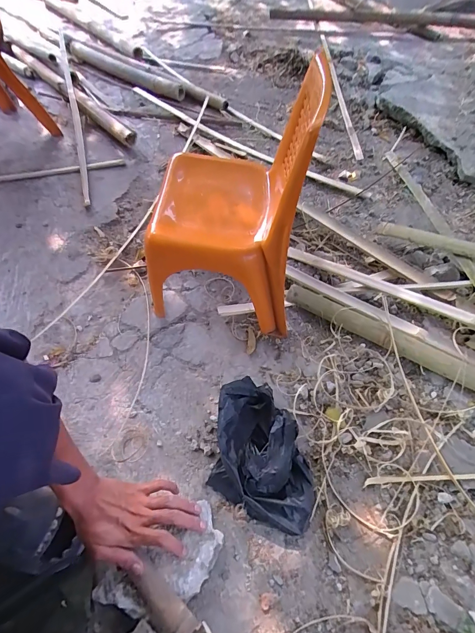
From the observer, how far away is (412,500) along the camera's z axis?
0.542 meters

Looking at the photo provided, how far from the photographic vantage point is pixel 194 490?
579 mm

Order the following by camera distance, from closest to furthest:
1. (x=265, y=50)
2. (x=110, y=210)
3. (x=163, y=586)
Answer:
(x=163, y=586), (x=110, y=210), (x=265, y=50)

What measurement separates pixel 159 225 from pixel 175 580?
55.8 cm

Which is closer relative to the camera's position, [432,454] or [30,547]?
[30,547]

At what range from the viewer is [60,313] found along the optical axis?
2.525ft

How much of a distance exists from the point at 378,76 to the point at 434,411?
1.225 metres

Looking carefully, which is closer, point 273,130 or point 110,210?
point 110,210

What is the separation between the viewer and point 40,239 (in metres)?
0.902

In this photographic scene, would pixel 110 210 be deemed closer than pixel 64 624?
No

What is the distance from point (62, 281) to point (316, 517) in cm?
75.4

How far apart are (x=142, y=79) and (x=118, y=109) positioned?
16.8 centimetres

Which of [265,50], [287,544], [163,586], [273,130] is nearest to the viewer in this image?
[163,586]

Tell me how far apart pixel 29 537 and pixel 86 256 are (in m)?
0.627

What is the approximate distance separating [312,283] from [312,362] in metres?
0.194

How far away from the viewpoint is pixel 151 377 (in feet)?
2.247

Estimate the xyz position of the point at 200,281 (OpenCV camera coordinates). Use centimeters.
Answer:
(-8.9, -8.6, 81.0)

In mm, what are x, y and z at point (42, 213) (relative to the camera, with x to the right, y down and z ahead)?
(-573, -302, 974)

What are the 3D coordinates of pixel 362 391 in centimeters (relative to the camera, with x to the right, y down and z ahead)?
(24.1, 14.5, 63.9)

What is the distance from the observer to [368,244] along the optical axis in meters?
0.806

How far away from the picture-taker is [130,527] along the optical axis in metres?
0.473

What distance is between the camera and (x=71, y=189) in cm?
105.7

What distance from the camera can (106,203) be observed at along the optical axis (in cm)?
99.9
